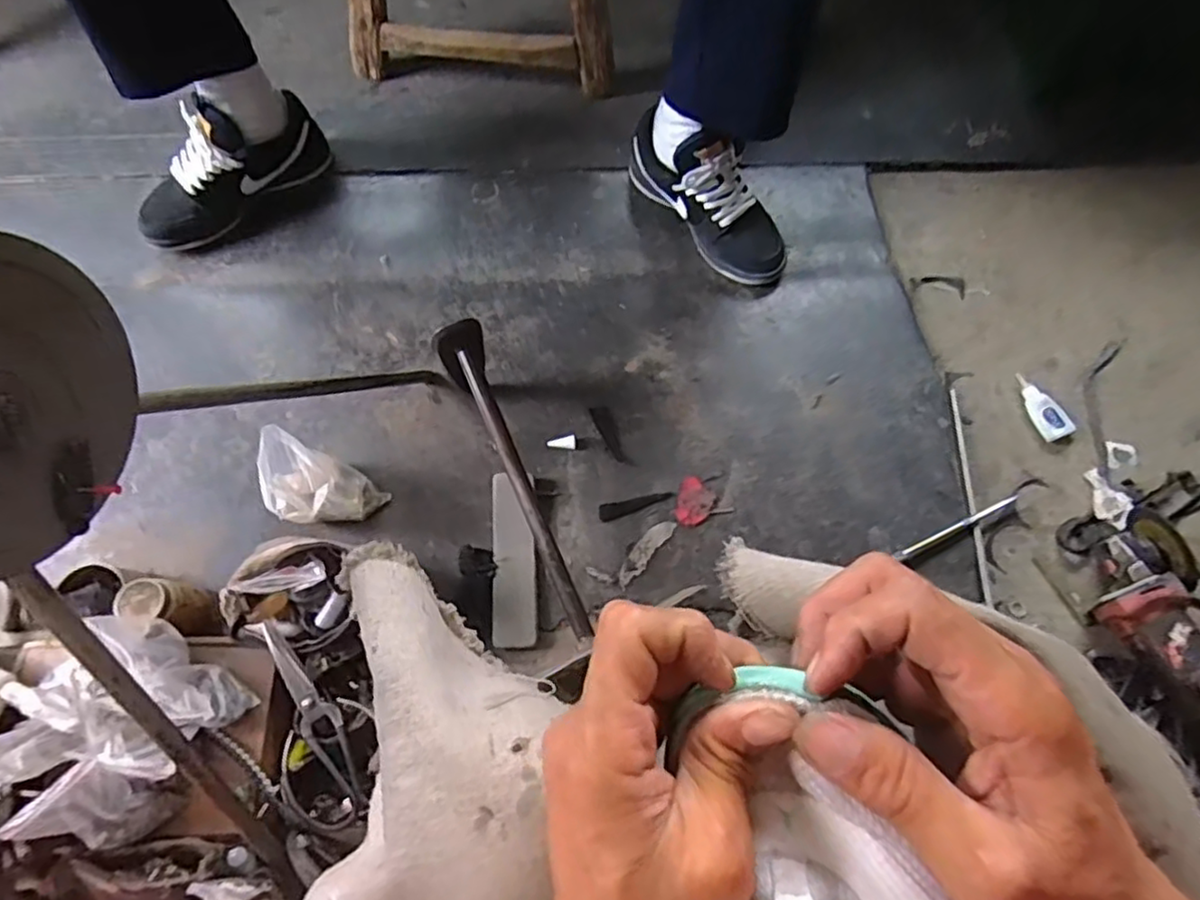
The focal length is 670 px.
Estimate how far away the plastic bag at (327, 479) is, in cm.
70.0
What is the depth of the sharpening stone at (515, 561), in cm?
75.1
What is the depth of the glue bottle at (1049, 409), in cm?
78.0
